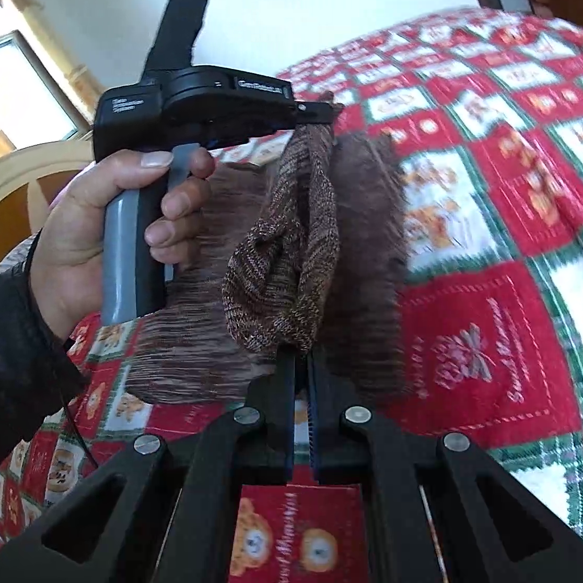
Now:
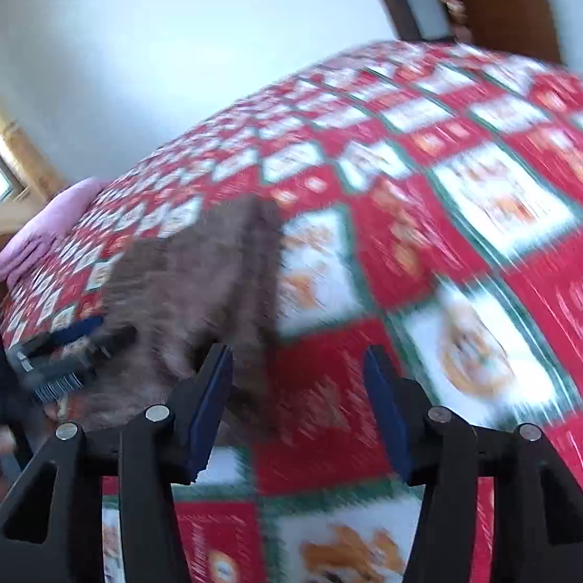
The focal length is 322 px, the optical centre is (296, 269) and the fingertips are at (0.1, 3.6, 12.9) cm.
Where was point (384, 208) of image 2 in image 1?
[509, 154]
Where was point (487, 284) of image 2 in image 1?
out of view
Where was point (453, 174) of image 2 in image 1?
[572, 134]
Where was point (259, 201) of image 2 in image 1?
[369, 137]
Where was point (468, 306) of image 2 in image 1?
out of view
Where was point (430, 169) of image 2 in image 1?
[550, 127]
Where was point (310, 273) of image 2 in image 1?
[439, 210]
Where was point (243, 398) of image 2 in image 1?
[369, 339]
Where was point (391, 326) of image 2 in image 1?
[536, 271]
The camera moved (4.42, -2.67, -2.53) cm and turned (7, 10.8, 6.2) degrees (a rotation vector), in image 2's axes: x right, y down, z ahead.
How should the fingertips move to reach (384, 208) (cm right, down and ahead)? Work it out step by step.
In image 1: (509, 154)
Lens distortion: too large to triangulate
Depth ≈ 26.5 cm
Right of the camera ≈ 7.5 cm
Down from the camera ≈ -5.2 cm
Offset = (right, down, depth) - fingertips = (7.5, -5.2, 26.5) - (0.1, 3.6, 12.9) = (7.4, -8.8, 13.6) cm
Between the fingers? no
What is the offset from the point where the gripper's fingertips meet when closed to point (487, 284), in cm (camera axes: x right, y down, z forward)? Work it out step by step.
In image 1: out of view, so can't triangulate
Depth ≈ 16.9 cm
Right of the camera ≈ 11.5 cm
Down from the camera ≈ 0.9 cm
Offset = (right, down, depth) - fingertips = (11.5, 0.9, 16.9) - (0.1, 3.6, 12.9) = (11.4, -2.7, 4.0) cm
Between the fingers? no
